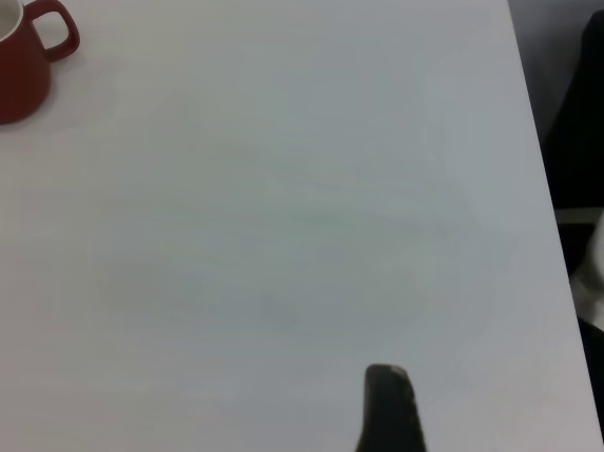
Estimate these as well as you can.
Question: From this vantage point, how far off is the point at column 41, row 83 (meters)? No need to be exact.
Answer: around 0.55 m

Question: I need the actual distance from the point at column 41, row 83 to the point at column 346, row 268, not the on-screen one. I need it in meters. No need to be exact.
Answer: around 0.30 m

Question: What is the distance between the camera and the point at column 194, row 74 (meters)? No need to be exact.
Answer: around 0.61 m

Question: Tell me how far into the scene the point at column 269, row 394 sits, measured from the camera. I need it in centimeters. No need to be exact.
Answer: around 46 cm

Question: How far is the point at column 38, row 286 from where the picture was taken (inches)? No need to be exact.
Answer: around 19 in

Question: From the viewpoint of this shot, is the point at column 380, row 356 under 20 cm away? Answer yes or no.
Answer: no

